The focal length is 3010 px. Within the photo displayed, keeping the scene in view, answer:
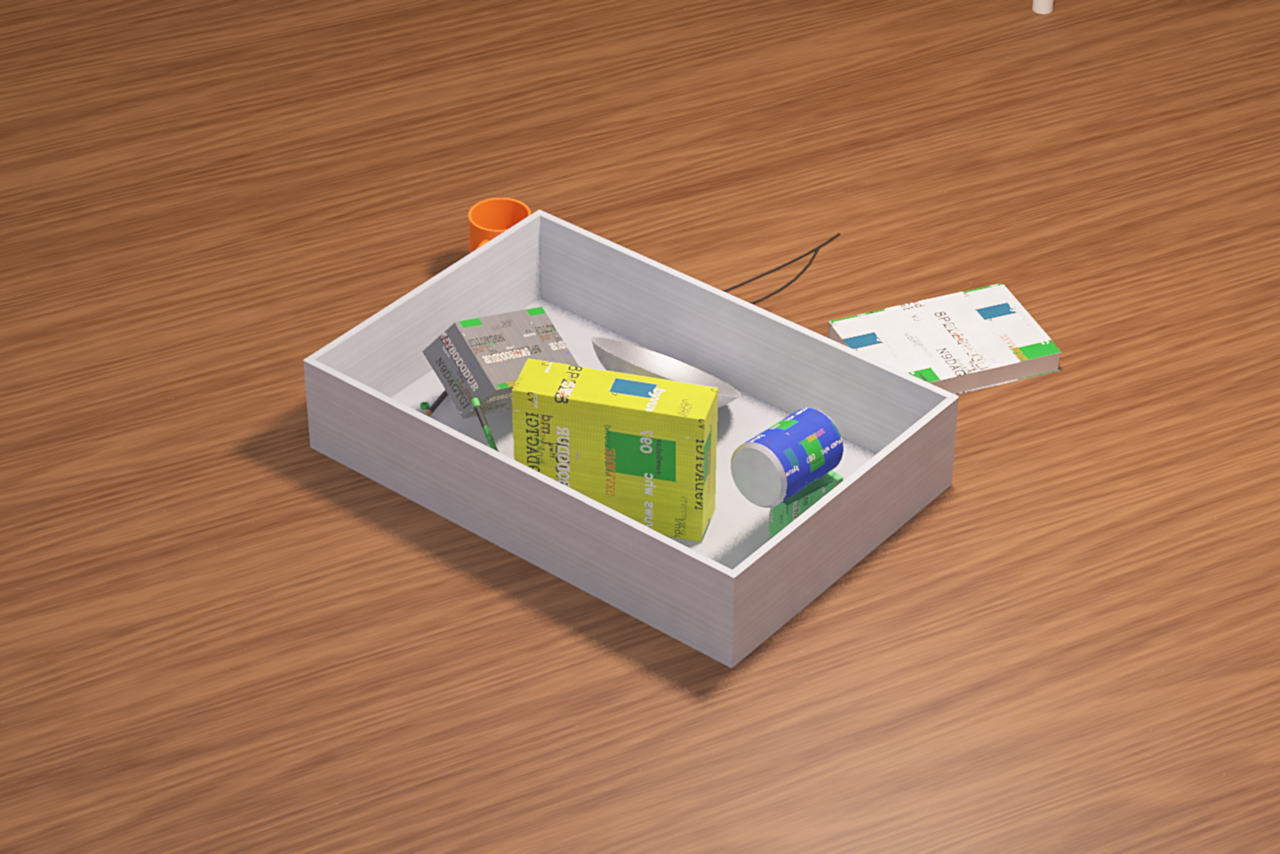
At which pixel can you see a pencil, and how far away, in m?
(484, 424), 3.285 m

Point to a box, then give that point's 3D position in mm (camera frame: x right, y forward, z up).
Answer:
[493,356], at (-162, 3324, 78)

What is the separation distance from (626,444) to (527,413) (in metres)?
0.111

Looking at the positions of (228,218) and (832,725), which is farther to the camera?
(228,218)

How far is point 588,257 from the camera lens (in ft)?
11.617

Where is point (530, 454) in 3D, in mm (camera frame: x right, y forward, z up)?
(-118, 3239, -30)

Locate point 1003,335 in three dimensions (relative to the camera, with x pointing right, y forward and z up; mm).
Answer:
(426, 3525, 107)

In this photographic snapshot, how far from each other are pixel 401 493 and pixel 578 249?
409 mm

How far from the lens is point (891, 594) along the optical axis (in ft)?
10.446

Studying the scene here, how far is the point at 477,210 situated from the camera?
11.890ft

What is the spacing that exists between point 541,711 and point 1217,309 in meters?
1.074

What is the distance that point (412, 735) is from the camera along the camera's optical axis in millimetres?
3005

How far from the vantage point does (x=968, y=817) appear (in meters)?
2.912

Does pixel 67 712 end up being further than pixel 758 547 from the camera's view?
No

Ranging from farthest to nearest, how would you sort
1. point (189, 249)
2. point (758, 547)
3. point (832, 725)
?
1. point (189, 249)
2. point (758, 547)
3. point (832, 725)

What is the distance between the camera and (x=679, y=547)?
10.025ft

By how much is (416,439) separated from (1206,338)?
97.4 centimetres

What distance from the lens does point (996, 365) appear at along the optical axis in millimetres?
3476

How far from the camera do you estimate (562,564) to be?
10.469 ft
